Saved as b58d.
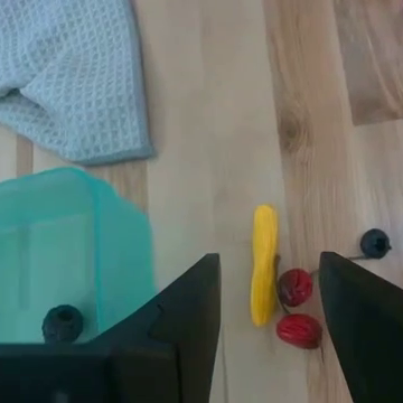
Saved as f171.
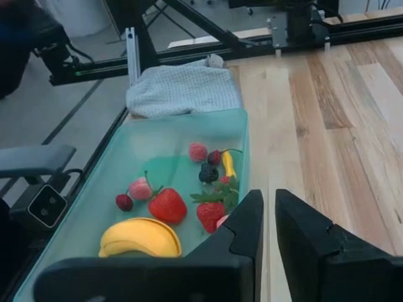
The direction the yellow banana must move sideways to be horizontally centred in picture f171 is right.
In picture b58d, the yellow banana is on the right.
